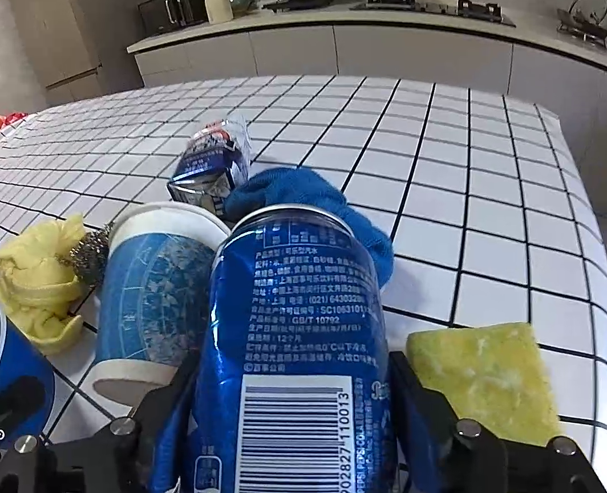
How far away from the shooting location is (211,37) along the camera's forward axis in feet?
5.082

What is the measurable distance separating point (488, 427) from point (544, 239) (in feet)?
0.498

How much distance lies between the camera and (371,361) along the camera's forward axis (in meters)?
0.089

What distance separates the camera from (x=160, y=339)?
0.124m

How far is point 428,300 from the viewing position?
0.181 meters

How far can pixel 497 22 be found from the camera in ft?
3.573

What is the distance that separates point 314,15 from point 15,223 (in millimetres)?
1464

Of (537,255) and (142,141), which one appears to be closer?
(537,255)

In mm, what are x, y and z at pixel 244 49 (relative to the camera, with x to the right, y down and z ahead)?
(-287, -992, 1545)

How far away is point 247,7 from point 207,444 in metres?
2.202

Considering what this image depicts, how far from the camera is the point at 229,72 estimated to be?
5.507ft

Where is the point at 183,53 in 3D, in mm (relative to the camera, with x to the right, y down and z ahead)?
(-657, -1093, 1674)

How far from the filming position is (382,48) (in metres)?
1.300

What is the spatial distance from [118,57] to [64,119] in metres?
1.666

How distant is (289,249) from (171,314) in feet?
0.199

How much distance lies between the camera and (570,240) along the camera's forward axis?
195mm

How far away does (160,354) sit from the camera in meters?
0.121

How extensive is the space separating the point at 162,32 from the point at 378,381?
233.8 centimetres

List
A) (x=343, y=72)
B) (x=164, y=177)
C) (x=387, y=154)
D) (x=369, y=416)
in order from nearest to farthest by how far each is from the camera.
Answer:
(x=369, y=416) → (x=387, y=154) → (x=164, y=177) → (x=343, y=72)

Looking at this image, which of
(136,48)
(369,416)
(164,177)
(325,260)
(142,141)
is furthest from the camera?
(136,48)

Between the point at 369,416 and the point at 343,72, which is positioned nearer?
the point at 369,416

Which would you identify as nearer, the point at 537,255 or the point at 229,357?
the point at 229,357

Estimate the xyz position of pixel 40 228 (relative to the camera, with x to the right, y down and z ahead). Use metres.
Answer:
(-0.186, -0.016, 0.198)
